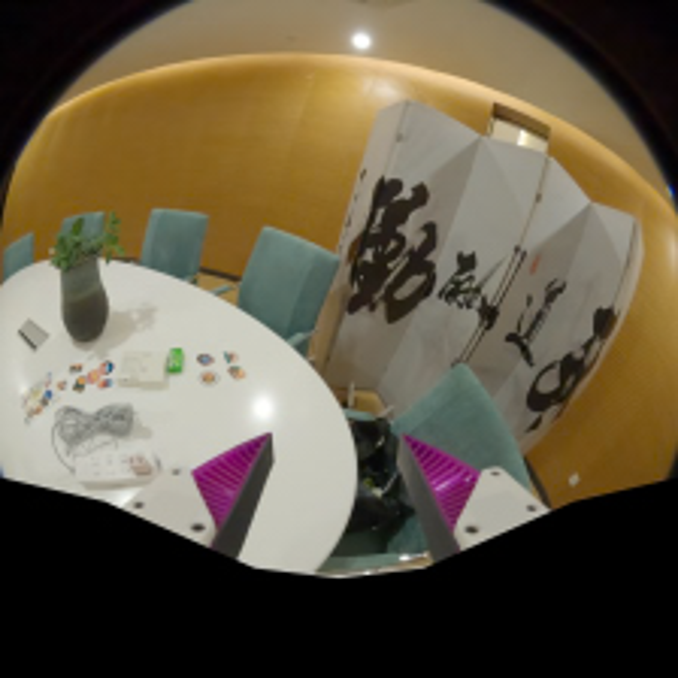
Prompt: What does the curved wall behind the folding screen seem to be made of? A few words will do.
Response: Light brown wood paneling

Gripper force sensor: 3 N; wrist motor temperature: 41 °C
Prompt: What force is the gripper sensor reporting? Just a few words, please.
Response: 3 N of force

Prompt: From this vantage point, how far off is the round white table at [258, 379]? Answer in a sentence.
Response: The round white table at [258, 379] sits about 72 cm away.

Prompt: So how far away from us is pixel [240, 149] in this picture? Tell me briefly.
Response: Close to 194 cm.

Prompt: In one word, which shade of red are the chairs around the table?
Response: Teal

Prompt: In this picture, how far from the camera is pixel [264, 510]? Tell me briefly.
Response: Roughly 43 cm.

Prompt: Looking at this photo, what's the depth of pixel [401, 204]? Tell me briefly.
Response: Estimated at 110 cm.

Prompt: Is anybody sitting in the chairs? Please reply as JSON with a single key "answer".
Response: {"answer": "no"}

